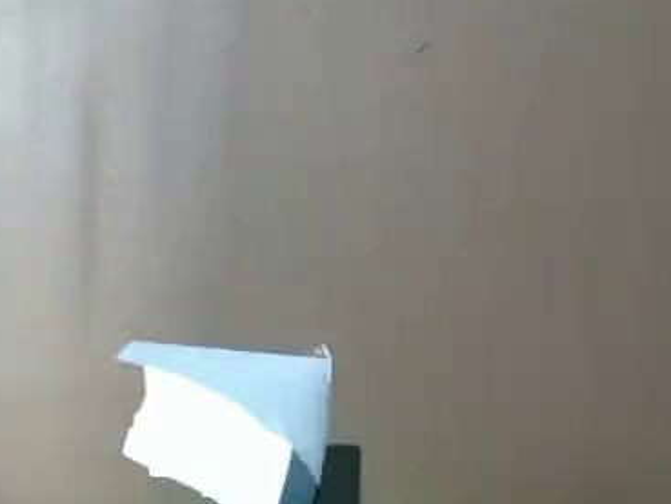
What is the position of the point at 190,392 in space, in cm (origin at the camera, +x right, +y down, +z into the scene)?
(-3.4, 3.2, 16.6)

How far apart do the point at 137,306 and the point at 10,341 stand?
0.363 ft

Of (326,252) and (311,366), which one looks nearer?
(311,366)

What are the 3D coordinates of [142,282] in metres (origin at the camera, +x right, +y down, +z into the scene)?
(-0.133, 0.021, 0.495)

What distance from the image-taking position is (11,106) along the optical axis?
44.8cm

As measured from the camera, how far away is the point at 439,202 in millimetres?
436

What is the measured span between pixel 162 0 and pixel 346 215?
167 mm

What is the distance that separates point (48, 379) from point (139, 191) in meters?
0.18

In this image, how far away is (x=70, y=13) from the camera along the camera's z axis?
1.363ft

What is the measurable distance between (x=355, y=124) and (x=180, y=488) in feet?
1.12

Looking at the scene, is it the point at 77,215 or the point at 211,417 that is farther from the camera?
the point at 77,215

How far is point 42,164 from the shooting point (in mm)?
464

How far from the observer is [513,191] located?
42.5 centimetres

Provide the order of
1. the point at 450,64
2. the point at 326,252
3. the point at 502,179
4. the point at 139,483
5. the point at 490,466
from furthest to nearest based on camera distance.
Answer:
the point at 139,483, the point at 490,466, the point at 326,252, the point at 502,179, the point at 450,64

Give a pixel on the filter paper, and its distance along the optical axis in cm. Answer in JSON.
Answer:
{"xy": [211, 428], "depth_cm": 16.5}

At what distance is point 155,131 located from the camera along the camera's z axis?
44.1cm

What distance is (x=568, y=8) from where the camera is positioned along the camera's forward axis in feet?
1.22

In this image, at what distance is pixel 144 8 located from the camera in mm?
407
